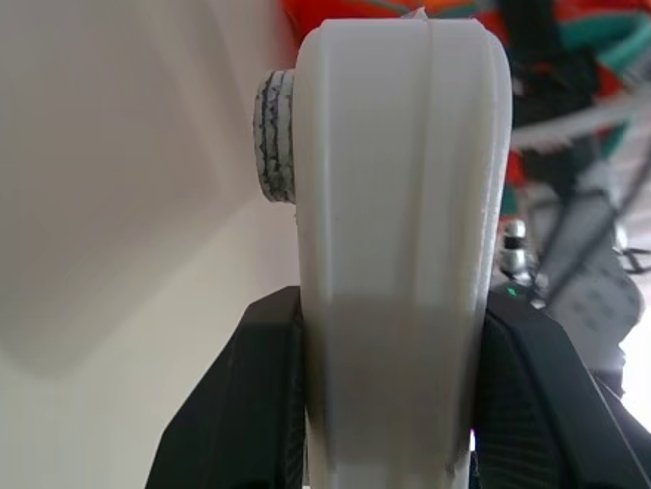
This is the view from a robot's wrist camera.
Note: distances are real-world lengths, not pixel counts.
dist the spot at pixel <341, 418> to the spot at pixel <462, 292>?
1.0 inches

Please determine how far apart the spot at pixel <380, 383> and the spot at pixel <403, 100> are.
1.5 inches

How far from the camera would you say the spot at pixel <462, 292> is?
2.9 inches

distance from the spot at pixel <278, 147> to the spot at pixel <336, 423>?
1.6 inches

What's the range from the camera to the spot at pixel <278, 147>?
3.1 inches

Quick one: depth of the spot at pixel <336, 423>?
3.2 inches

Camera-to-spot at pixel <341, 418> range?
3.2 inches

